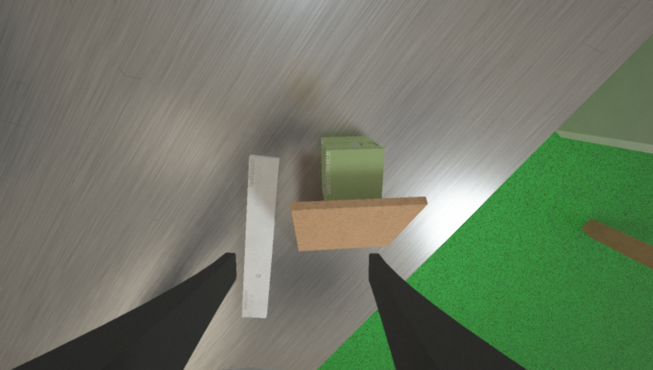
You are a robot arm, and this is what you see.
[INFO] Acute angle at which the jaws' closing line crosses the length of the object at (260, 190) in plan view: 83°
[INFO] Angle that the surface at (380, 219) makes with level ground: 43°
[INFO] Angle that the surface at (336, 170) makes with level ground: 0°
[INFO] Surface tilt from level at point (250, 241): 0°
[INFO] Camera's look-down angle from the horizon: 70°
